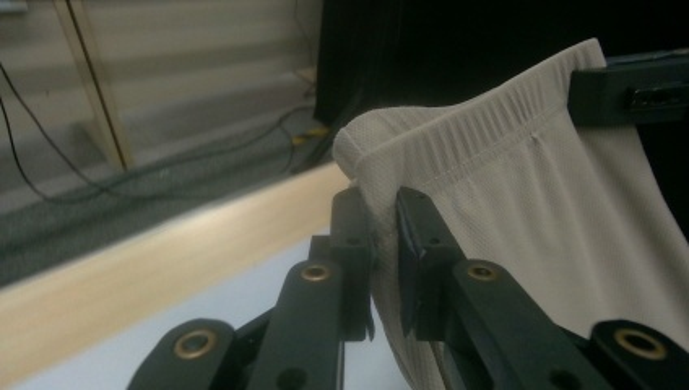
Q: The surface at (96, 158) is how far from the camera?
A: The range from the camera to the surface at (96, 158) is 54.9in.
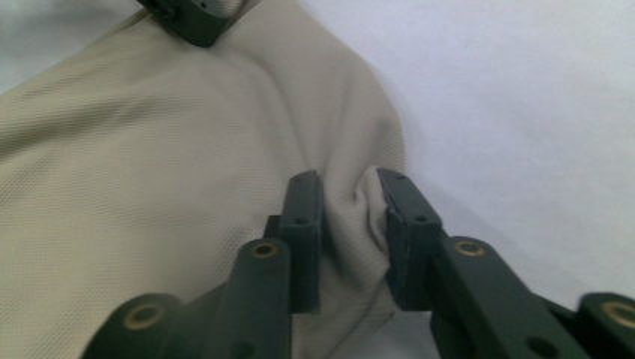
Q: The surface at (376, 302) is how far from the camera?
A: The range from the camera to the surface at (376, 302) is 3.5in.
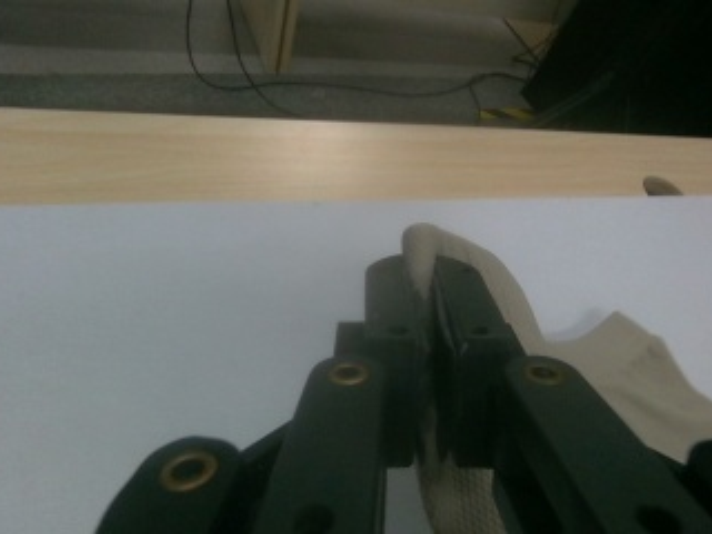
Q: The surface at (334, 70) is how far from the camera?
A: The range from the camera to the surface at (334, 70) is 62.7in.
